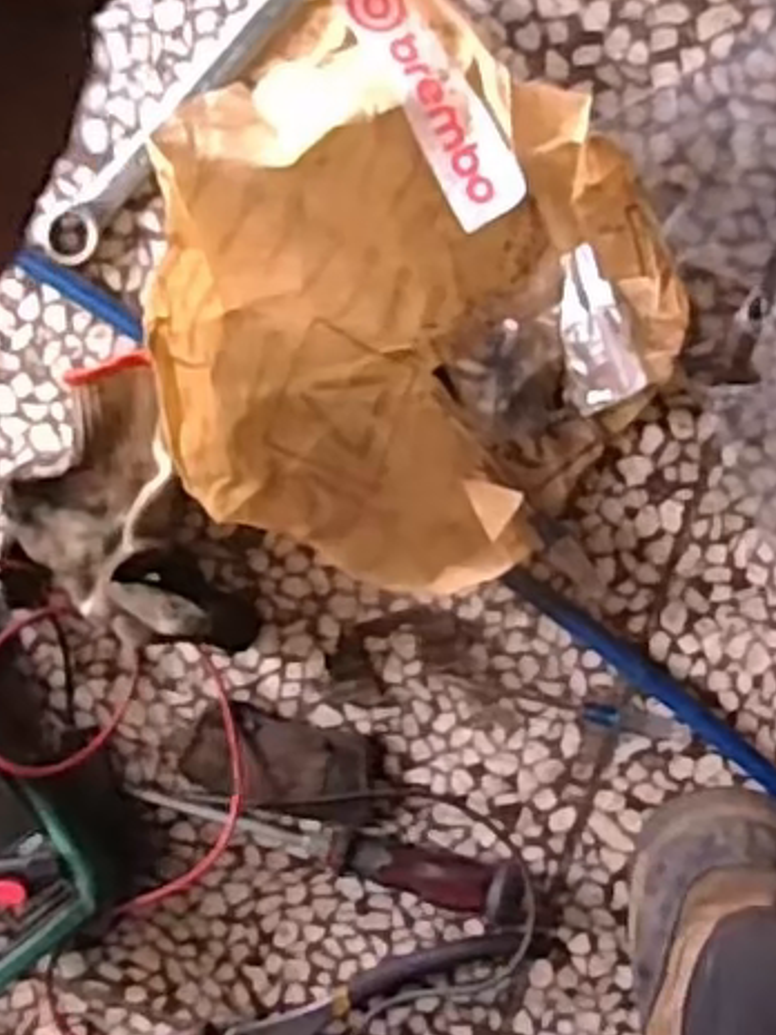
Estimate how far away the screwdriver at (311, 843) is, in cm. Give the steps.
Opposite edges: (134, 796), (534, 885)
Actual size across the view ≈ 20.3 cm
Size in the image = √((534 − 134)² + (885 − 796)²) = 410 px
Focal length ≈ 1280 px
Depth = focal length × actual size / size in the image = 1280 × 20.3 / 410 = 63.4 cm
